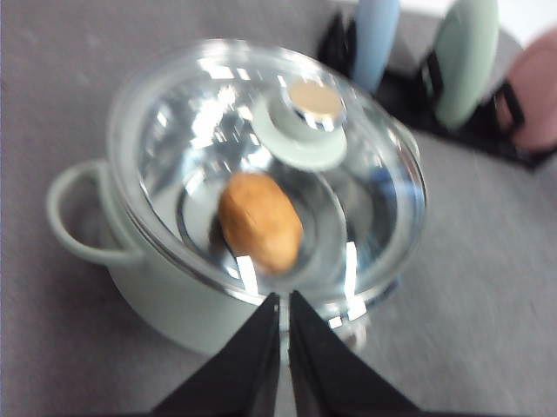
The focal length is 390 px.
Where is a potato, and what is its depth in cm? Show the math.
Position in the image: (259, 221)
Endpoints: (235, 175), (283, 271)
Apparent span = √((283 − 235)² + (271 − 175)²) = 107 px
Actual span ≈ 8.6 cm
Distance = focal length × actual span / apparent span = 390 × 8.6 / 107 = 31.3 cm
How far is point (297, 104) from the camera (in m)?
0.24
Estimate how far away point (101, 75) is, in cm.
46.4
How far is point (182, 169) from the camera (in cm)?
36.2
